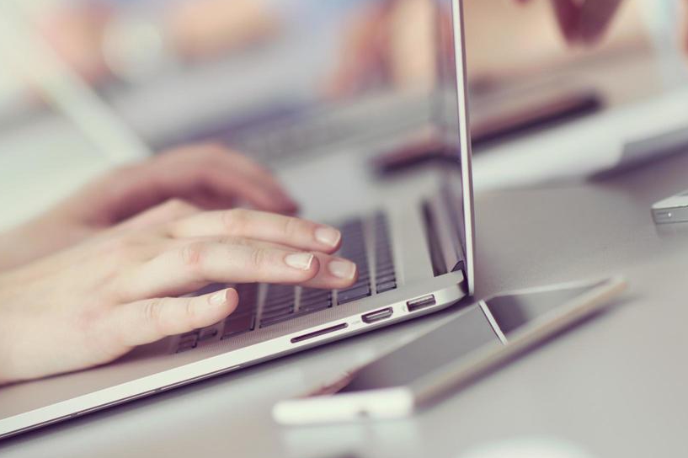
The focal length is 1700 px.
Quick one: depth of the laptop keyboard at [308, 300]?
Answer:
70.3cm
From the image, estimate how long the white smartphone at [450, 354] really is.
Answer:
12.8cm
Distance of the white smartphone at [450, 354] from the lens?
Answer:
58.8cm
